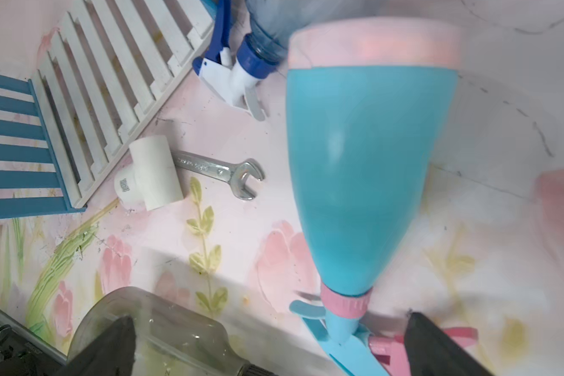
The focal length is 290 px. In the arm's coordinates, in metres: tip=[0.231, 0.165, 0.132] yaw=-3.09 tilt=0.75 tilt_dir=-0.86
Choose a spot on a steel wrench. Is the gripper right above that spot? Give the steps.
Steel wrench: at (220, 175)
Going straight down, the gripper lands at: (336, 277)
Gap right in the picture ~ -0.115 m
Gap up in the picture ~ 0.061 m
Picture right, in the arm's axes = (cos(yaw), sin(yaw)) = (cos(-3.09), sin(-3.09)) = (-0.999, -0.052)
Picture up, in the arm's axes = (-sin(yaw), cos(yaw)) = (0.052, -0.999)
Move = gap right * picture right + gap up * picture up = -0.115 * (-0.999, -0.052) + 0.061 * (0.052, -0.999) = (0.118, -0.055) m
Goal = tip + move = (0.231, 0.165) + (0.118, -0.055) = (0.349, 0.110) m
Distance to move = sqrt(0.118**2 + (-0.055)**2) = 0.130 m
Lined up (within 0.02 m)? 0.130 >= 0.02, so no
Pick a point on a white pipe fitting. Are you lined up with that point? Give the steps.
White pipe fitting: at (154, 173)
Going straight down, the gripper lands at: (336, 277)
Gap right in the picture ~ -0.166 m
Gap up in the picture ~ 0.062 m
Picture right, in the arm's axes = (cos(yaw), sin(yaw)) = (cos(-3.09), sin(-3.09)) = (-0.999, -0.052)
Picture up, in the arm's axes = (-sin(yaw), cos(yaw)) = (0.052, -0.999)
Move = gap right * picture right + gap up * picture up = -0.166 * (-0.999, -0.052) + 0.062 * (0.052, -0.999) = (0.169, -0.053) m
Goal = tip + move = (0.231, 0.165) + (0.169, -0.053) = (0.400, 0.112) m
Distance to move = sqrt(0.169**2 + (-0.053)**2) = 0.177 m
Lined up (within 0.02 m)? 0.177 >= 0.02, so no
